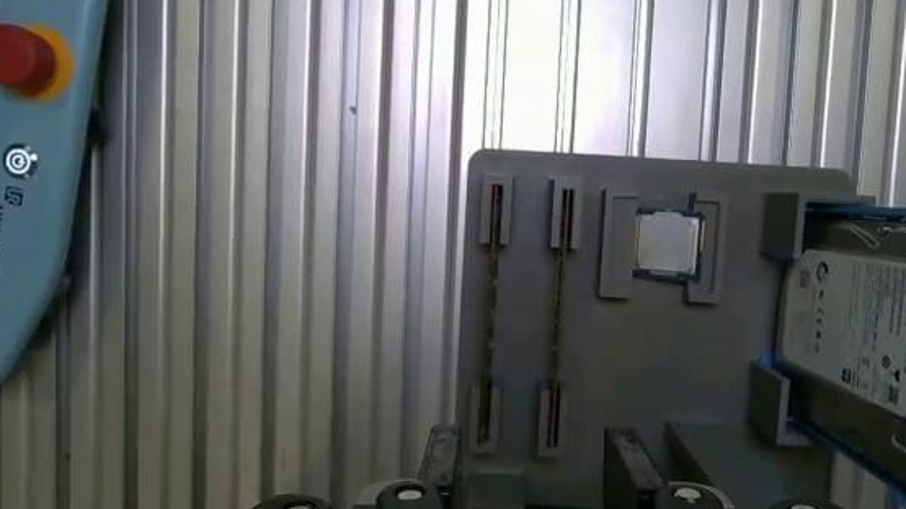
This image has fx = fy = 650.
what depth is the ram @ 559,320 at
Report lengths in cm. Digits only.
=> 34.7
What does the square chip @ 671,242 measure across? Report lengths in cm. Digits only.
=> 3.3
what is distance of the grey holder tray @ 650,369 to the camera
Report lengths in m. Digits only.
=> 0.351
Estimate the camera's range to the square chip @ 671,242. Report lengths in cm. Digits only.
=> 33.7
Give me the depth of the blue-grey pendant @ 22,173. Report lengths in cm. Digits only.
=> 31.9
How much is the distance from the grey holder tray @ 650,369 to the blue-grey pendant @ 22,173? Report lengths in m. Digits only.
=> 0.339
